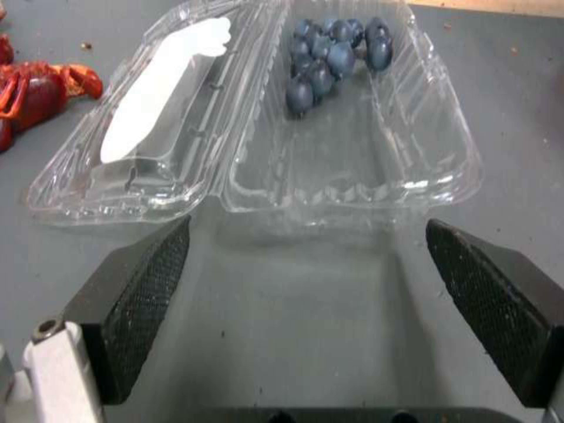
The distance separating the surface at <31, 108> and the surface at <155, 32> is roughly 126 millimeters.
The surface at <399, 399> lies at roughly 104 millimeters from the camera.
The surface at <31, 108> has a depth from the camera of 175 millimeters.
